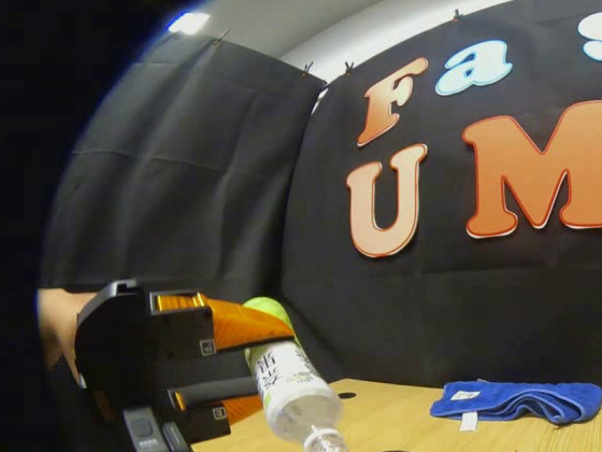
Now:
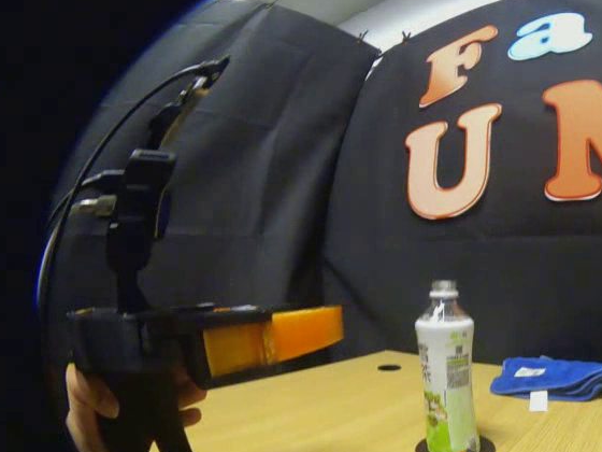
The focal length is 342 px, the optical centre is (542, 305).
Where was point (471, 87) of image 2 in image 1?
[403, 125]
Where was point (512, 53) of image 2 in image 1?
[439, 87]
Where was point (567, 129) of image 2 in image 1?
[483, 168]
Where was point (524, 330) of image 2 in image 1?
[460, 356]
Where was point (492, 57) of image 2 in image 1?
[422, 92]
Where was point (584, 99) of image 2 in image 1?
[499, 136]
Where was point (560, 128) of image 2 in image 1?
[478, 167]
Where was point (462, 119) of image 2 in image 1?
[394, 160]
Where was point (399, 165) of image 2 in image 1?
[342, 203]
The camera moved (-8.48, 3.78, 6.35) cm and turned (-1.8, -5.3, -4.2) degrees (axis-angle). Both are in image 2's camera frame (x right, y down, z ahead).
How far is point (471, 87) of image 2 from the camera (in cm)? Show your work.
Same point in image 1: (403, 125)
Lens distortion: too large to triangulate
Depth: about 71.9 cm
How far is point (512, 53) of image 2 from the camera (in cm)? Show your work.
Same point in image 1: (439, 87)
Lens distortion: too large to triangulate
Depth: about 67.1 cm
